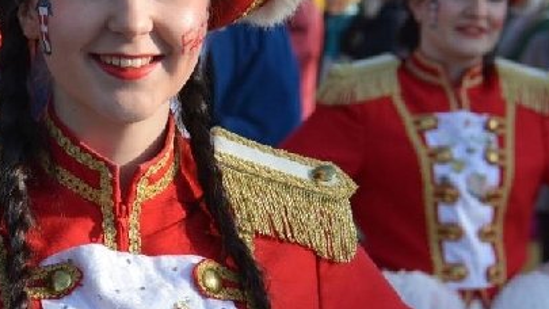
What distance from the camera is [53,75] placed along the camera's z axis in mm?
2606

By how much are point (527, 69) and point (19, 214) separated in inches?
139

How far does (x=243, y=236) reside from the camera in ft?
8.72

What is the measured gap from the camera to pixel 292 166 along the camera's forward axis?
2.80 metres

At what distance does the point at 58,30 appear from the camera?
8.26ft

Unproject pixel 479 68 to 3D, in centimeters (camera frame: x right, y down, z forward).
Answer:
(65, -28, 571)

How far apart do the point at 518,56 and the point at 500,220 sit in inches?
186

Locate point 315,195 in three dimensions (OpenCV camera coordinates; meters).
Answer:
(0.06, 0.06, 2.74)

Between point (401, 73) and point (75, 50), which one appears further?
point (401, 73)

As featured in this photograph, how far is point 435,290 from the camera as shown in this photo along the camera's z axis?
5296 millimetres

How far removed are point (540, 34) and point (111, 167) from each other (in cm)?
746

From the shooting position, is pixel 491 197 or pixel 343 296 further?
pixel 491 197

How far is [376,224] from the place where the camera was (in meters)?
5.59

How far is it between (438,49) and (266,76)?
31.6 inches

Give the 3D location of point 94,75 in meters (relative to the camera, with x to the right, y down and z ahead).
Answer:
(-0.26, -0.11, 2.52)

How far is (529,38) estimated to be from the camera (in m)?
10.2

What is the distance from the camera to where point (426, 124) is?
558cm

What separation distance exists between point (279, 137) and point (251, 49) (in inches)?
12.8

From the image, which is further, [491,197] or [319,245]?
[491,197]

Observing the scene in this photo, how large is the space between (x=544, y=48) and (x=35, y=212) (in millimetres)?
7274

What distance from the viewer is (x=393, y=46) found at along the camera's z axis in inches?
396
